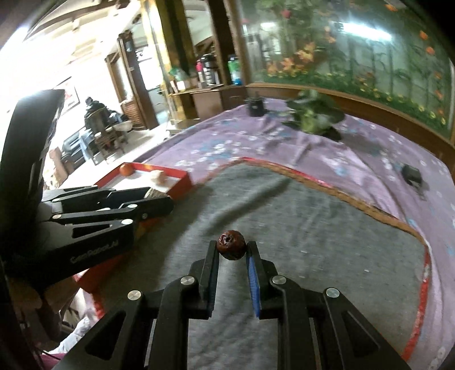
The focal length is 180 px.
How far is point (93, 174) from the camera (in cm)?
238.3
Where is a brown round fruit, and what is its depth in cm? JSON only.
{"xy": [231, 246], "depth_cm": 10.6}
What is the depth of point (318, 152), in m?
0.324
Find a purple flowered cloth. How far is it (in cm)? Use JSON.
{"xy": [364, 165], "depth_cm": 24.9}
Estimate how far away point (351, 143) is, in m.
0.340
